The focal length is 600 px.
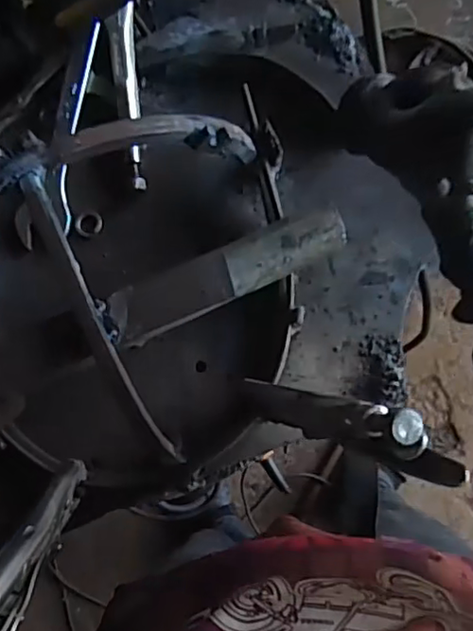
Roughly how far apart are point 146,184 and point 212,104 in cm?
7.1

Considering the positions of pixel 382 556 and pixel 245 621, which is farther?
pixel 382 556

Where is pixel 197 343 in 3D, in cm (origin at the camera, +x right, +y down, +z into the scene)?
(-2.8, 2.1, 41.2)

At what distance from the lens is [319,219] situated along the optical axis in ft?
1.221

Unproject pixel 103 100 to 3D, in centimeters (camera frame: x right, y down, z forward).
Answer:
(-9.3, -14.5, 43.6)

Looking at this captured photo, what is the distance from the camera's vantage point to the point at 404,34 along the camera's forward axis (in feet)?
2.539

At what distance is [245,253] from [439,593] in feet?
0.702

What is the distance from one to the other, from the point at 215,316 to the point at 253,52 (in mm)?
181

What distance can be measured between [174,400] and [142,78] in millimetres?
225

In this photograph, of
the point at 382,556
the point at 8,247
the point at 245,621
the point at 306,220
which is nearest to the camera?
the point at 245,621

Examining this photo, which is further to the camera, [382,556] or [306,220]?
[306,220]

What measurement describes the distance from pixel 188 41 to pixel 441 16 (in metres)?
0.451

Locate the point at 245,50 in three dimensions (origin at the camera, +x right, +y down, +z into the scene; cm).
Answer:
(0.4, -17.5, 44.5)

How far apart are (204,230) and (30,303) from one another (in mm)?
142

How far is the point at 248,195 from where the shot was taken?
0.430 metres

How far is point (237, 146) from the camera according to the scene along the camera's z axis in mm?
375

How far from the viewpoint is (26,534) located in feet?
0.898

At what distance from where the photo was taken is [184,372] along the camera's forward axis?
0.407m

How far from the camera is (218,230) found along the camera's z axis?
0.421 metres

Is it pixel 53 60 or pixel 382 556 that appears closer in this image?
pixel 382 556

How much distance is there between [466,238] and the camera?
0.671ft

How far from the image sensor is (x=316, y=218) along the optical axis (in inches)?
14.65

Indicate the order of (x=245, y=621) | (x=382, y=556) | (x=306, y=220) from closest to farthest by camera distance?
(x=245, y=621) < (x=382, y=556) < (x=306, y=220)
